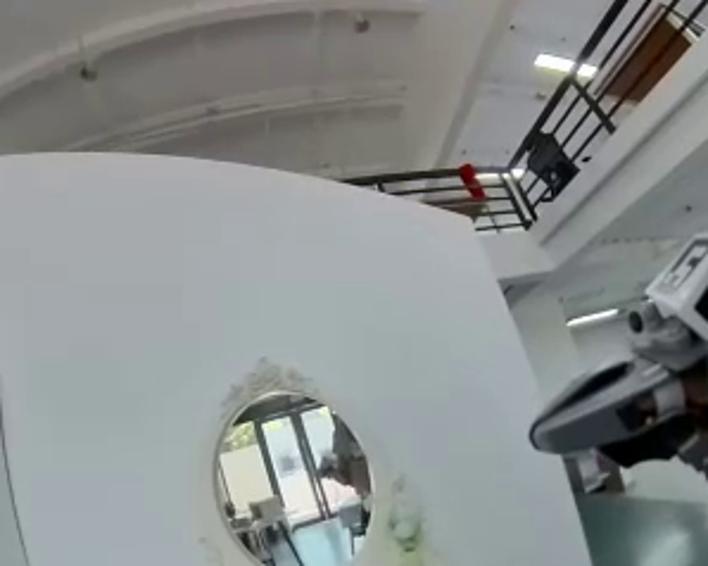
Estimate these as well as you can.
Q: How far away does point (184, 365) sit from the point where this was shot?
A: Around 107 centimeters.
Q: which is deeper point (103, 141) or point (167, 445)
A: Point (103, 141).
Q: Would you say point (426, 346) or point (540, 151) is farther from the camera?
A: Point (540, 151).
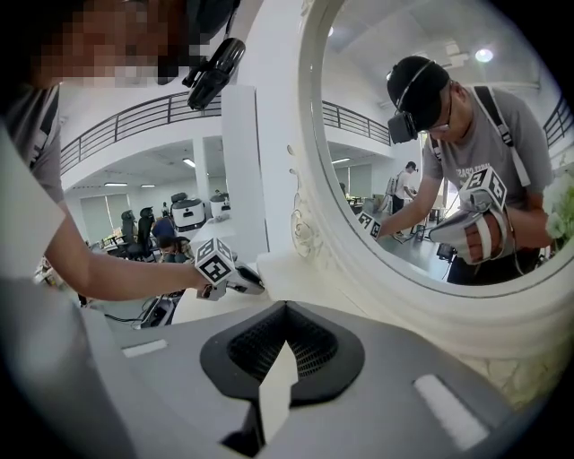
Q: How far away does point (273, 209) sit from the point where this was shot?
A: Around 76 centimeters.
Q: which is deeper point (187, 121) or point (250, 113)
A: Point (187, 121).
Q: Would you say point (300, 272) or point (178, 213) is farther from the camera?
A: Point (178, 213).
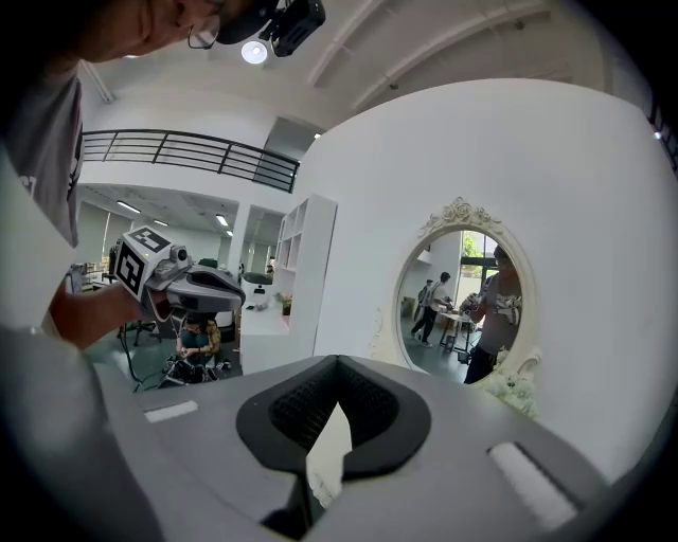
Q: How far away does point (275, 214) sit from the point where this was shot?
A: Around 327 centimeters.
Q: which is deeper point (323, 275) or point (467, 182)
A: Point (323, 275).
Q: Would you say point (283, 196) or point (193, 293) is farther from the camera?
A: Point (283, 196).
